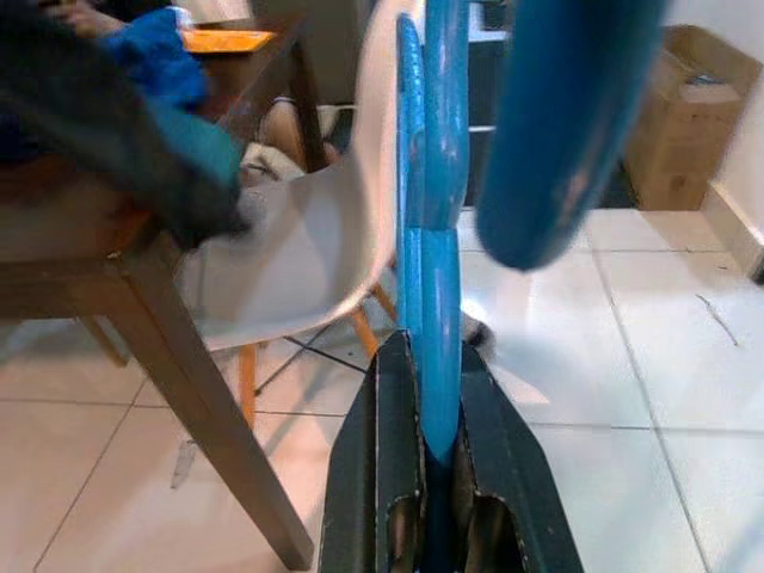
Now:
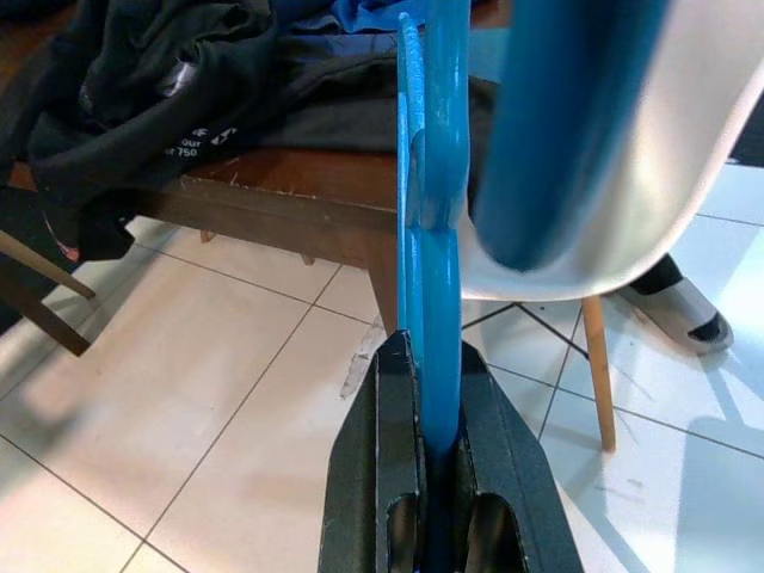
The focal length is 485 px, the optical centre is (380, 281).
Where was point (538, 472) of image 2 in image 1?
on the gripper
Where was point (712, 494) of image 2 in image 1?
hidden
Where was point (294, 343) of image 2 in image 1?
[114, 449]
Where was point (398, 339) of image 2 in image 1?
on the gripper
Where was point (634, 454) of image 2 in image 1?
hidden
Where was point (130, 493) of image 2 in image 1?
out of view
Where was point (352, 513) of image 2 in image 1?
on the gripper
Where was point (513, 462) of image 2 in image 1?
on the gripper
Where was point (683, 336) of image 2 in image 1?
hidden
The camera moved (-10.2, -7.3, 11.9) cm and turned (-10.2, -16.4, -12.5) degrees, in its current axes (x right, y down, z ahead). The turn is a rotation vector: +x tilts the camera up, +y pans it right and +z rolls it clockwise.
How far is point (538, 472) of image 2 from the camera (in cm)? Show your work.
In image 1: it moves with the camera, so can't triangulate
Depth by eye ≈ 6.8 cm
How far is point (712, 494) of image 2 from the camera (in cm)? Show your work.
In image 1: hidden, so can't triangulate
Depth by eye ≈ 73.2 cm
